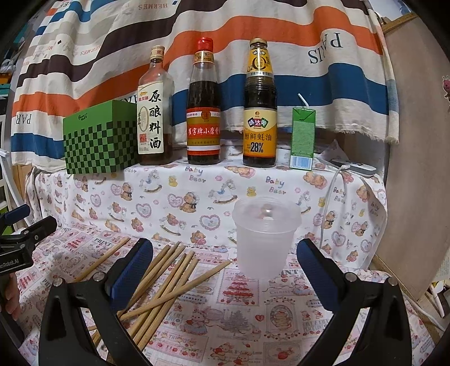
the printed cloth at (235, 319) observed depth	16 centimeters
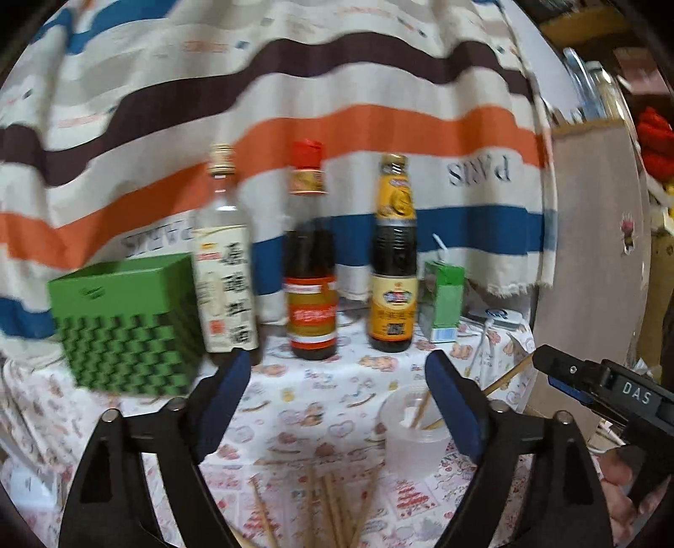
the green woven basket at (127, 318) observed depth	19 centimeters
